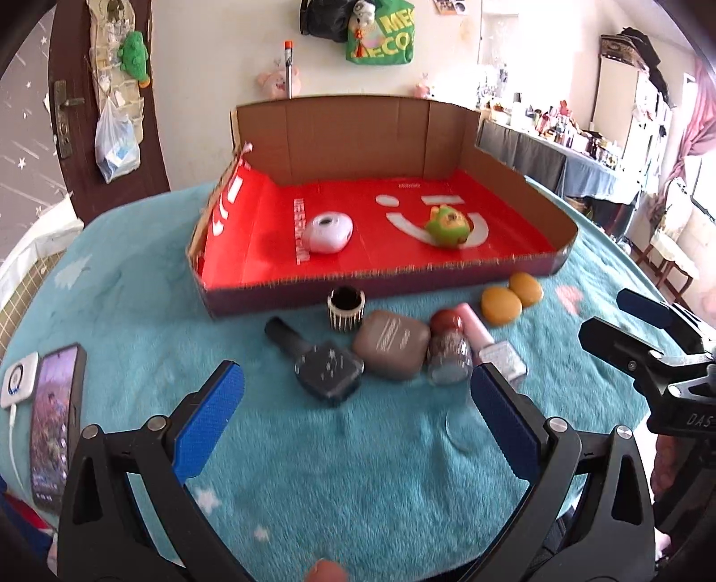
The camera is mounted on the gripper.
| the spot at (380, 199) observed depth | 0.367 m |
| nearer of the spot at (207, 113) and the spot at (302, 326) | the spot at (302, 326) |
| farthest of the spot at (340, 169) and the spot at (195, 99) | the spot at (195, 99) |
| depth at the spot at (425, 219) | 0.335 m |
| measured depth of the spot at (528, 347) | 0.195 m |
